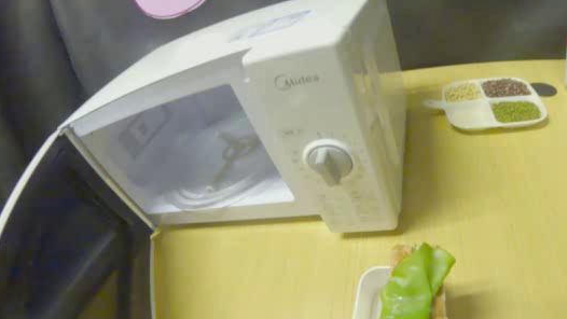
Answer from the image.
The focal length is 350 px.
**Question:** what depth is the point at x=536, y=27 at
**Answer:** ~0.487m

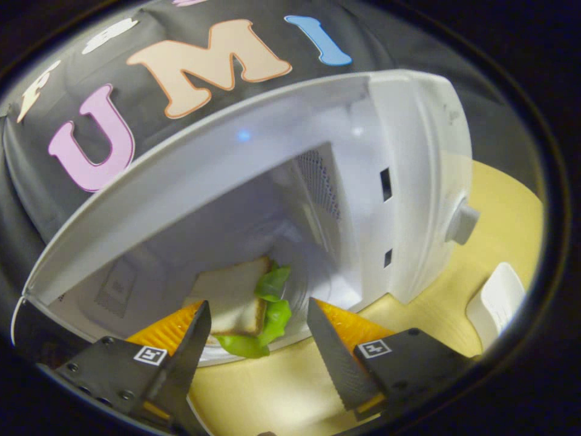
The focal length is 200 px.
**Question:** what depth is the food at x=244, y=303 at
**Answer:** ~0.182m

